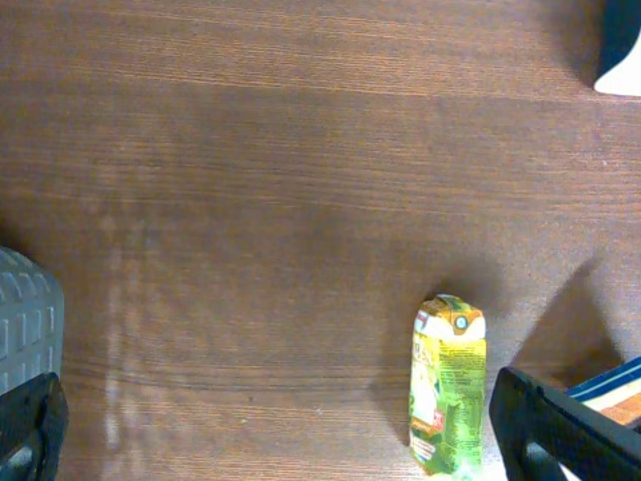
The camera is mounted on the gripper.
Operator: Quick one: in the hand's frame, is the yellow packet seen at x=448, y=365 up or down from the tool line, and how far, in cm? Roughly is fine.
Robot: down: 16
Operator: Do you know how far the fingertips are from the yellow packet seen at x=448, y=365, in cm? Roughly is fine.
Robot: 28
